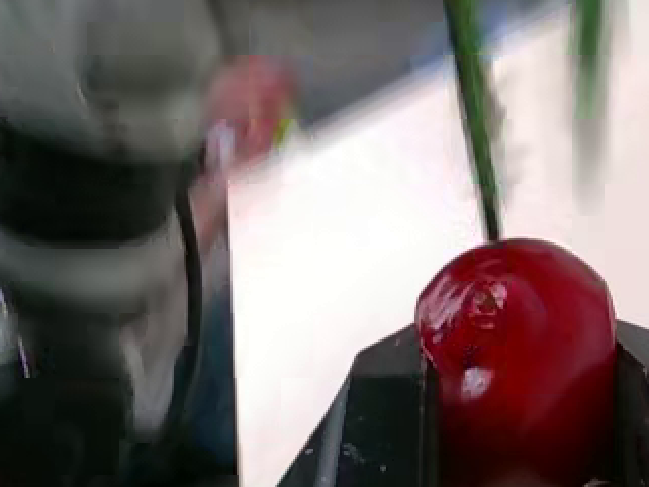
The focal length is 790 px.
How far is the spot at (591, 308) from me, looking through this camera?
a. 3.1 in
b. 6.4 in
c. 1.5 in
a.
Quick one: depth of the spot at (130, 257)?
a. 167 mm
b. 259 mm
b.
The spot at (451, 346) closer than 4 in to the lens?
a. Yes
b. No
a.
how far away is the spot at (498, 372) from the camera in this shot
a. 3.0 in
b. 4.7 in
a.
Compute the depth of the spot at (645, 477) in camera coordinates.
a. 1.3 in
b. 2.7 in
b.
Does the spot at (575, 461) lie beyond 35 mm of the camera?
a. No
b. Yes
b.
